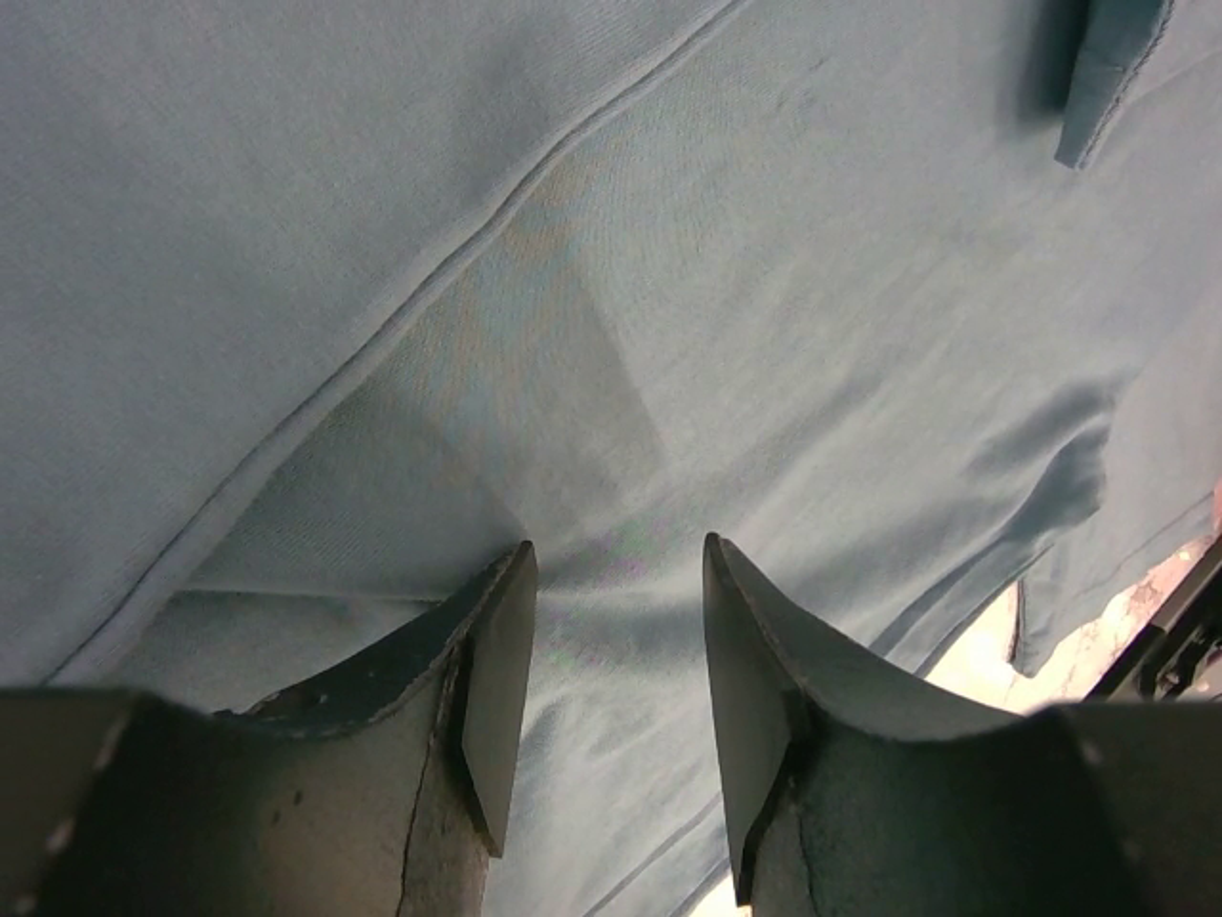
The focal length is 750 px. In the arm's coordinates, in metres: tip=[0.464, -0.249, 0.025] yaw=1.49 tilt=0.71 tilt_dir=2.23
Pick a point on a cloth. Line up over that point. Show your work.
Cloth: at (358, 323)
Where the gripper would land: (584, 531)
Offset right in the image ≈ -0.040 m
Offset up in the image ≈ 0.051 m
Image right, in the arm's axes = (cos(yaw), sin(yaw)) = (cos(1.49), sin(1.49)) = (0.081, 0.997)
Image up, in the arm's axes = (-sin(yaw), cos(yaw)) = (-0.997, 0.081)
Move = offset right * image right + offset up * image up = -0.040 * (0.081, 0.997) + 0.051 * (-0.997, 0.081) = (-0.054, -0.036) m
New position = tip + move = (0.464, -0.249) + (-0.054, -0.036) = (0.410, -0.285) m
Distance to move = sqrt((-0.054)^2 + (-0.036)^2) = 0.065 m
Already lined up (within 0.02 m)? 0.065 >= 0.02, so no
